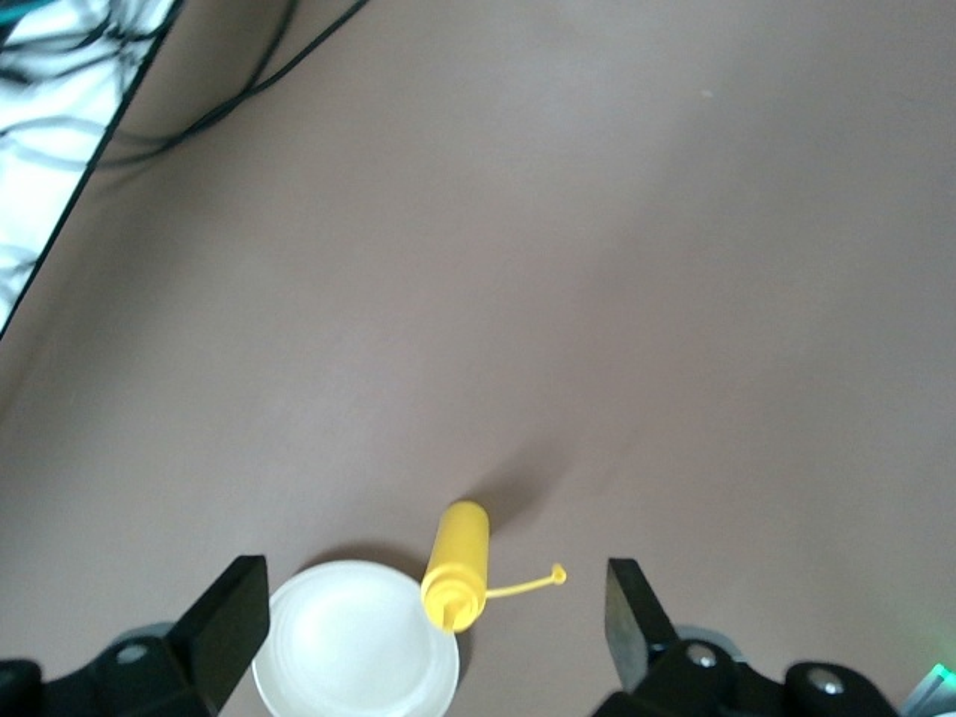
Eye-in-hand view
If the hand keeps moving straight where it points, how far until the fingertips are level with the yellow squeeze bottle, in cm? 23.8 cm
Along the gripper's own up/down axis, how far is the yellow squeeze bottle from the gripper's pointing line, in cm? Down by 13.5 cm
